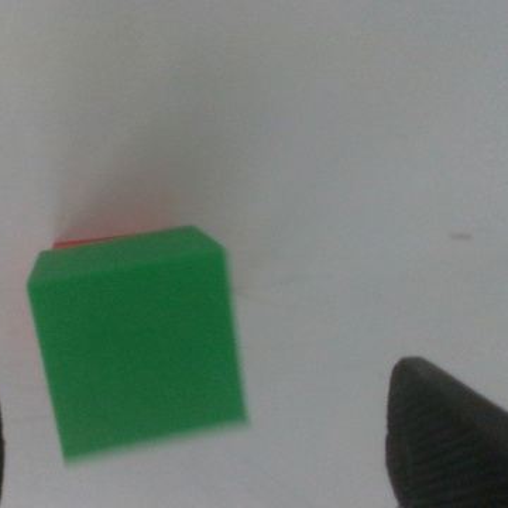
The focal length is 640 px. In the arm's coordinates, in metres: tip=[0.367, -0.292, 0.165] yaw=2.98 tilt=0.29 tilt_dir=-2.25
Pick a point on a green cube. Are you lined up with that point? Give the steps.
Green cube: pixel (136, 339)
Spot straight below the gripper: (180, 356)
Error right in the picture ≈ -0.010 m
Error up in the picture ≈ 0.005 m
Picture right, in the arm's axes = (cos(yaw), sin(yaw)) = (cos(2.98), sin(2.98)) = (-0.987, 0.161)
Picture up, in the arm's axes = (-sin(yaw), cos(yaw)) = (-0.161, -0.987)
Move = error right * picture right + error up * picture up = -0.010 * (-0.987, 0.161) + 0.005 * (-0.161, -0.987) = (0.009, -0.007) m
Target = tip + move = (0.367, -0.292) + (0.009, -0.007) = (0.376, -0.299) m
Distance to move = sqrt(0.009^2 + (-0.007)^2) = 0.011 m
Lined up (within 0.02 m)? 0.011 < 0.02, so yes
